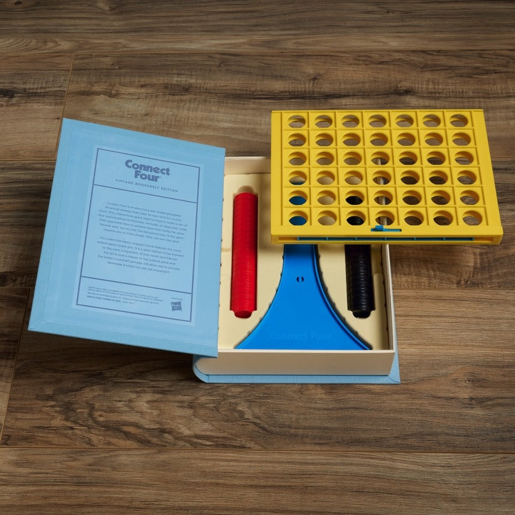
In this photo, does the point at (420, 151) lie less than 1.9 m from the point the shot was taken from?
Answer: yep
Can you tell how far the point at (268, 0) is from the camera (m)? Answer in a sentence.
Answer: The depth is 1.379 m.
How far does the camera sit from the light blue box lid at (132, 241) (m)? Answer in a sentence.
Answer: Its depth is about 1.010 m.
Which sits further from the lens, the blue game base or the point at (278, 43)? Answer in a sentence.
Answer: The point at (278, 43), it's more distant.
